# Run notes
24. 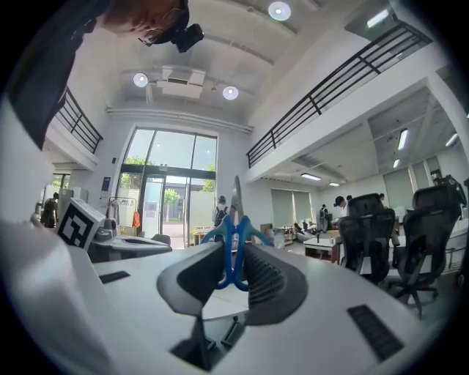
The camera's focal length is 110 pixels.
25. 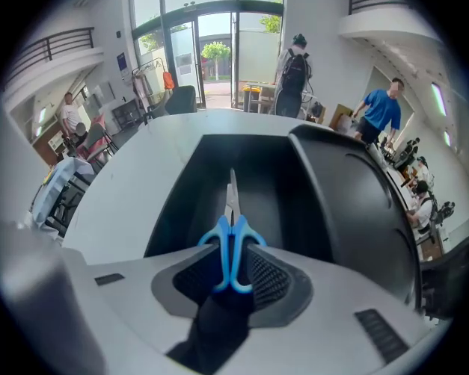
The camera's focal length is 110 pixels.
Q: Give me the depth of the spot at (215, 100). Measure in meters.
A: 2.65 m
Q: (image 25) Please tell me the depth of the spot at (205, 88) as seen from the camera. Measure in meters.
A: 2.37 m
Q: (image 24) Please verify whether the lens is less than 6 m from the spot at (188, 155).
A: Yep
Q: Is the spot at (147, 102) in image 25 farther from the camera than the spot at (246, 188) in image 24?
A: Nope
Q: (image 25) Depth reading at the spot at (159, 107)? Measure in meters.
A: 1.04 m
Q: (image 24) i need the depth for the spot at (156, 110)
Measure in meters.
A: 3.05 m
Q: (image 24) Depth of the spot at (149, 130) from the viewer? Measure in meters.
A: 3.46 m
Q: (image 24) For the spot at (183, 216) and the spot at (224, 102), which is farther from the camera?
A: The spot at (224, 102)
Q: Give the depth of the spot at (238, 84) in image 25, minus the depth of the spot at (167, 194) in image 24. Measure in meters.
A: -1.15 m
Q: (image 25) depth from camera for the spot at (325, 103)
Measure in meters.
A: 2.00 m
